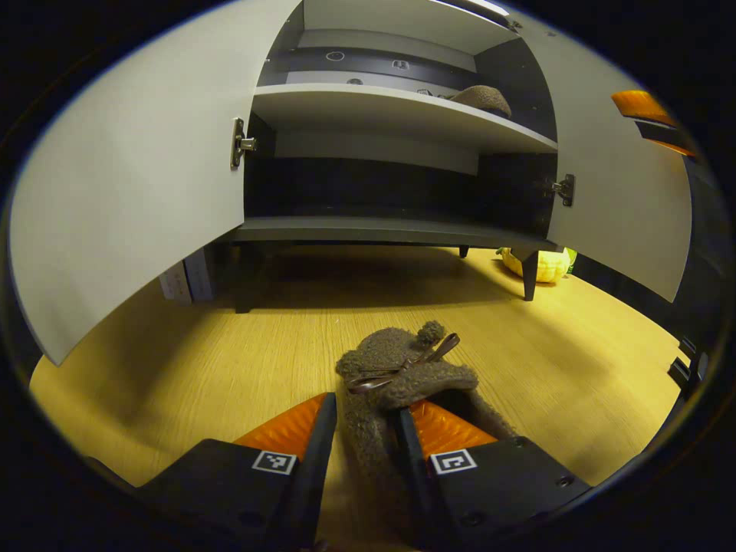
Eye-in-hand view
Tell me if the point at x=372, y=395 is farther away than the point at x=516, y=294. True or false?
false

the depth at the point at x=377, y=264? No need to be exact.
490 millimeters

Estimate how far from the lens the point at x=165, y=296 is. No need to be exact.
280 millimeters

